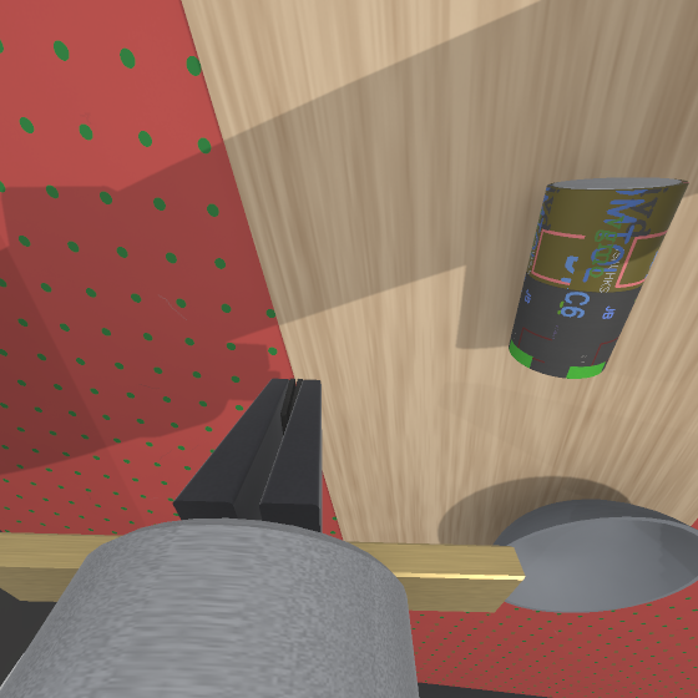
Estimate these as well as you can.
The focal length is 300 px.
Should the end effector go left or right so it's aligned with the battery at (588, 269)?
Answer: right
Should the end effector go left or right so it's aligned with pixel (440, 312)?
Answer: right
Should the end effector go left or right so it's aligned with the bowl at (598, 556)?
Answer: right
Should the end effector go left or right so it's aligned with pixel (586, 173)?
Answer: right
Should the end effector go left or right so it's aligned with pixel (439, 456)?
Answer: right
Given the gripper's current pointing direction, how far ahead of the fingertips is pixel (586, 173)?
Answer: around 3.5 centimetres
